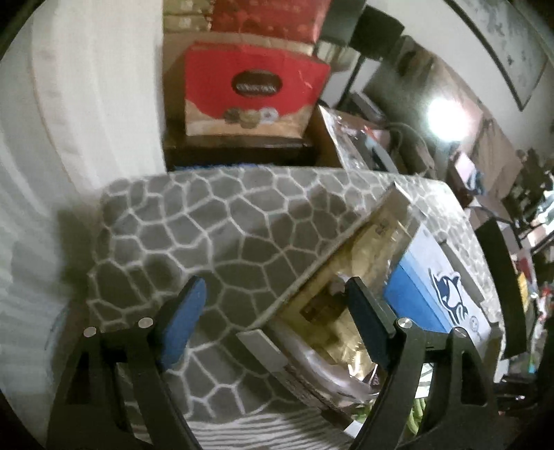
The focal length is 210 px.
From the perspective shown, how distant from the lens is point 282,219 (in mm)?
188

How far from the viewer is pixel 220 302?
0.464 feet

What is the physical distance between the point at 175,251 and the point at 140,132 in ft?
0.90

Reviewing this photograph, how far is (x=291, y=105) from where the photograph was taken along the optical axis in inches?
18.22

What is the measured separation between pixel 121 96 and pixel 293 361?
1.152 ft

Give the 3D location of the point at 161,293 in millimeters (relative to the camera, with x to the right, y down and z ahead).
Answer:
(-81, 46, 132)

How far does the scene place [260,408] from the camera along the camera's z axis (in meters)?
0.11

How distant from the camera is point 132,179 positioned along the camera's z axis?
6.64 inches

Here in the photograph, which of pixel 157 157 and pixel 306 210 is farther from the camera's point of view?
pixel 157 157

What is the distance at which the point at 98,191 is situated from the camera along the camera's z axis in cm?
15.4

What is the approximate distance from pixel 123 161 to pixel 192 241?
230 millimetres

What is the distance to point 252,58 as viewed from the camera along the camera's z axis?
0.33 metres

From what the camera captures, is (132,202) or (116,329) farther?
(132,202)

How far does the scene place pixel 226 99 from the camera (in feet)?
1.35

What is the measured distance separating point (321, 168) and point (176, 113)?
0.47 metres

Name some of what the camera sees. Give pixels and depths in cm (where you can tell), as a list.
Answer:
- gold foil packet [346,342]
- red carton [252,87]: 39.6 cm

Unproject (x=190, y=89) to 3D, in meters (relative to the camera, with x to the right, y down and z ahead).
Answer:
(-0.181, -0.296, 0.363)

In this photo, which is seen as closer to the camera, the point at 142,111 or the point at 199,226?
the point at 199,226
